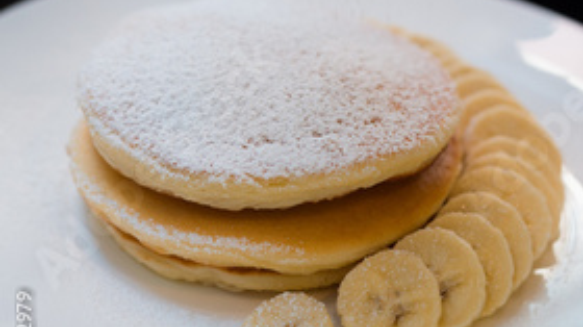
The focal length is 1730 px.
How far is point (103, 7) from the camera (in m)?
0.674
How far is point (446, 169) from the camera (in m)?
0.582
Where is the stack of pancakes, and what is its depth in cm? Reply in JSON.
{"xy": [261, 138], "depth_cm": 54.6}
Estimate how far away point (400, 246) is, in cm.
54.4
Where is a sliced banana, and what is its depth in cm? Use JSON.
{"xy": [390, 303], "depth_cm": 52.4}
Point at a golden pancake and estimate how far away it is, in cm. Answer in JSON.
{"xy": [261, 230], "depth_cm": 54.1}
